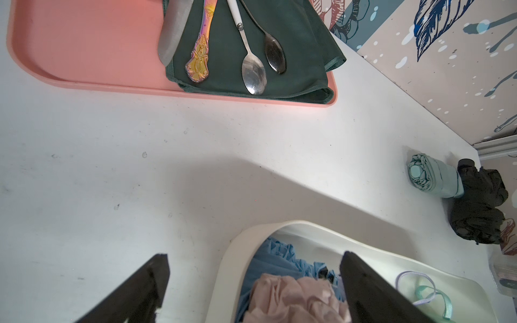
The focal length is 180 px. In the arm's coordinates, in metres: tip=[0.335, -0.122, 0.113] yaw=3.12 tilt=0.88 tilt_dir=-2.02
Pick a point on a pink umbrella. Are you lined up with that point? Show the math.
Pink umbrella: at (294, 299)
Going straight down, the gripper lands at: (211, 241)
Error right in the image ≈ 0.023 m
Error up in the image ≈ -0.020 m
Image right, in the arm's axes = (cos(yaw), sin(yaw)) = (cos(3.12), sin(3.12)) = (-1.000, 0.022)
Image up, in the arm's axes = (-sin(yaw), cos(yaw)) = (-0.022, -1.000)
Move = error right × image right + error up × image up = 0.023 × (-1.000, 0.022) + (-0.020) × (-0.022, -1.000) = (-0.023, 0.021) m
New position = tip + move = (0.335, -0.122) + (-0.023, 0.021) = (0.312, -0.101) m
Length of the move = √((-0.023)² + 0.021²) = 0.031 m
Lined up (within 0.02 m)? 0.031 ≥ 0.02, so no
